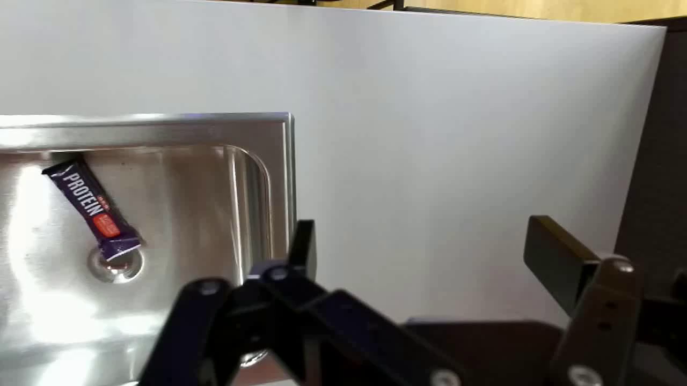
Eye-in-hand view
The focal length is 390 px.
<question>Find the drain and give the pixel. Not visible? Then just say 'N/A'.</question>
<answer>121,273</answer>
